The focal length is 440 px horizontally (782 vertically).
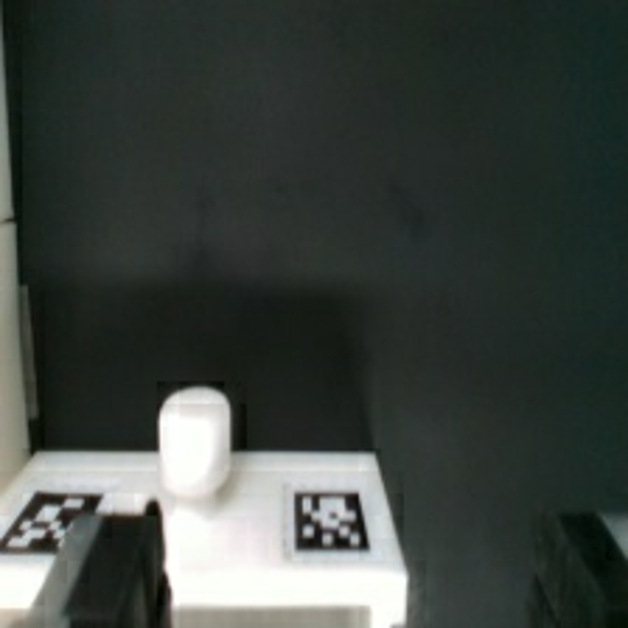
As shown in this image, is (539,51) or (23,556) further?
(539,51)

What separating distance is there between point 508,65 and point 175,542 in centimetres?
12.5

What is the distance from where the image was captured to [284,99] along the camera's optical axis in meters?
0.14

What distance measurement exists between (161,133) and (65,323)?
0.153 ft

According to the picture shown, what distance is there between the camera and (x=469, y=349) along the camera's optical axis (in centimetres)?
15.0

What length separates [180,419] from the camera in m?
0.12

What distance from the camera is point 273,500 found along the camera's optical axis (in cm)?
13.1

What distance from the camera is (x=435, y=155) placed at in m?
0.14

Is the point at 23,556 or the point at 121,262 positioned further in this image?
the point at 121,262

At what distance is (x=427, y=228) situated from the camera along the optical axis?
143 mm

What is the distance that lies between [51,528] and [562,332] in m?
0.16

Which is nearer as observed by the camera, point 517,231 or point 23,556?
point 23,556

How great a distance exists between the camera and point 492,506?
0.16 m

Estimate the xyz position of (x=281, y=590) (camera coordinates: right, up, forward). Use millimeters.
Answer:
(-9, -39, 109)

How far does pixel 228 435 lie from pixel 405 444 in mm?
63

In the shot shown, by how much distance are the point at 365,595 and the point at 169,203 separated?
8.7 cm

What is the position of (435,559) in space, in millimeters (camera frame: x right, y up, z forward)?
(43, -51, 161)

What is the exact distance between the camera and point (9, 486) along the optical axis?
13.2cm

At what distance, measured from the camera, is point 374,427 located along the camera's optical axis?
15.2 centimetres

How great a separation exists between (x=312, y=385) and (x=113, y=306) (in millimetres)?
65

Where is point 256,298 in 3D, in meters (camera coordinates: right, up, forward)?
(-0.020, 0.002, 0.143)
